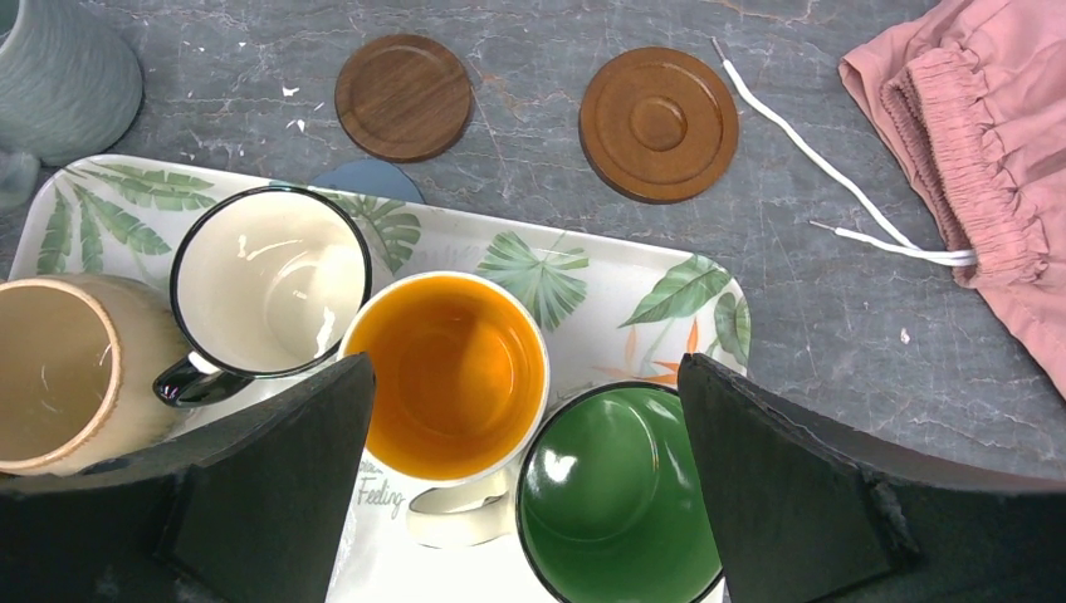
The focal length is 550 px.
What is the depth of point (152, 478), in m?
0.066
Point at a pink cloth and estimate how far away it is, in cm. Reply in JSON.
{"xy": [957, 78], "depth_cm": 34.8}
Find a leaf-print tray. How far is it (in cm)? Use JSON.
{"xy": [634, 304], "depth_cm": 35.6}
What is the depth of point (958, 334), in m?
0.376
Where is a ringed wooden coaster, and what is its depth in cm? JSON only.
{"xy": [660, 124], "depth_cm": 37.2}
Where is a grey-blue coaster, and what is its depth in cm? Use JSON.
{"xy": [367, 176], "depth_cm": 35.6}
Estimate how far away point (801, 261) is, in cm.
37.3
